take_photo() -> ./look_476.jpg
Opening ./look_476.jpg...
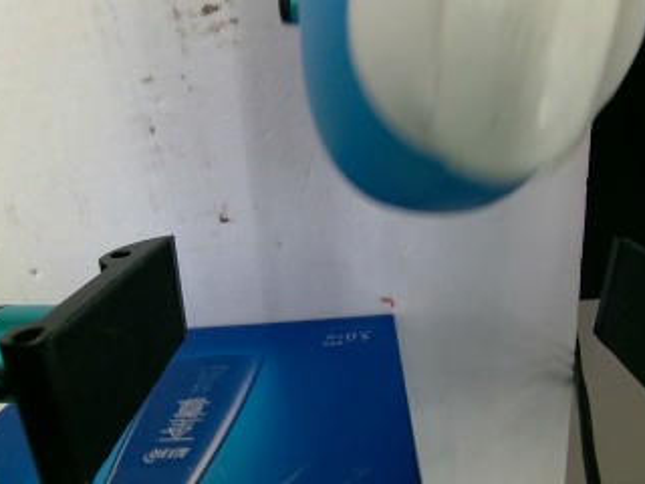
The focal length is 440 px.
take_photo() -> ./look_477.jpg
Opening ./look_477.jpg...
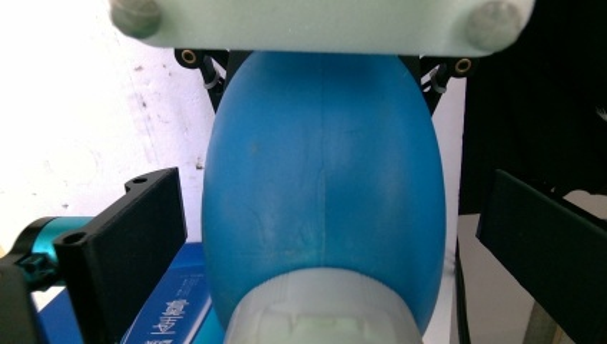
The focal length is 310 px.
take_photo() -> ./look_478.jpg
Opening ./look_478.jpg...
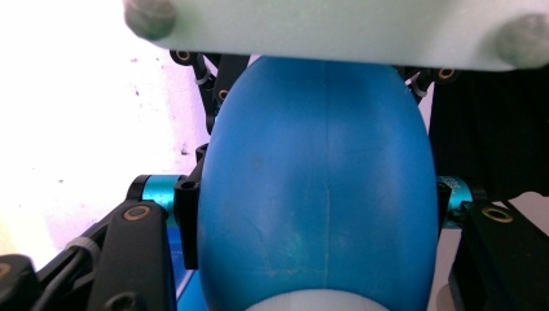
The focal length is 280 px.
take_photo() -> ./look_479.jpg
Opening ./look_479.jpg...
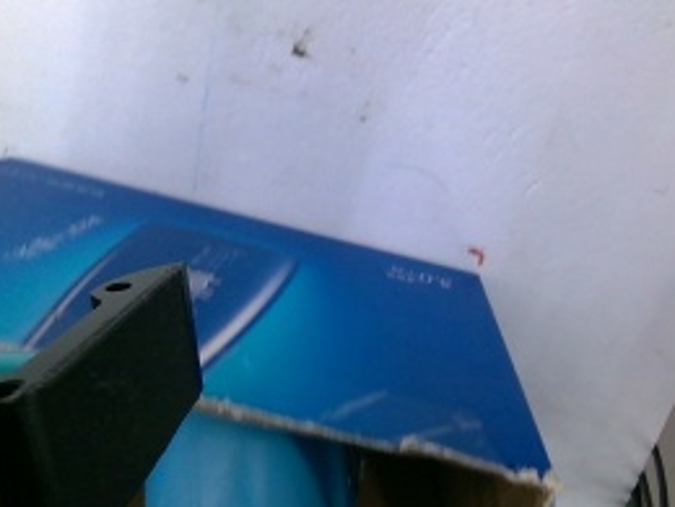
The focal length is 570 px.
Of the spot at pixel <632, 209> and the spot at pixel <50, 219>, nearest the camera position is the spot at pixel <50, 219>.
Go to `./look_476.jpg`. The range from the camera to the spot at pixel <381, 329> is 317 millimeters.
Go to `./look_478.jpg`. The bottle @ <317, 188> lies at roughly 65 millimeters from the camera.
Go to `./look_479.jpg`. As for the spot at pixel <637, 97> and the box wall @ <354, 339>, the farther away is the spot at pixel <637, 97>.
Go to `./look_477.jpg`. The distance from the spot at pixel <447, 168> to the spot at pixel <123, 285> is 306 millimeters.
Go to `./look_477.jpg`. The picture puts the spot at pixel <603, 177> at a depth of 364 millimeters.
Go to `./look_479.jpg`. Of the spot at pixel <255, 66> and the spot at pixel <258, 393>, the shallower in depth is the spot at pixel <258, 393>.
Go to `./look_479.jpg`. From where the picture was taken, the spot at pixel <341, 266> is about 264 millimeters away.
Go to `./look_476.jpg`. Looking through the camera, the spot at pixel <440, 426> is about 374 millimeters away.
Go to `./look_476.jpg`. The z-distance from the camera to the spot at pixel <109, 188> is 319 millimeters.
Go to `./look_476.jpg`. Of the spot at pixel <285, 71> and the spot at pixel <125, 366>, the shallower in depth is the spot at pixel <125, 366>.
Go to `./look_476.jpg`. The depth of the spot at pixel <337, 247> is 323 millimeters.
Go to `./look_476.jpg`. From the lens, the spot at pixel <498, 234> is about 314 millimeters away.
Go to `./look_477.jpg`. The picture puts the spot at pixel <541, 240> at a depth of 77 millimeters.
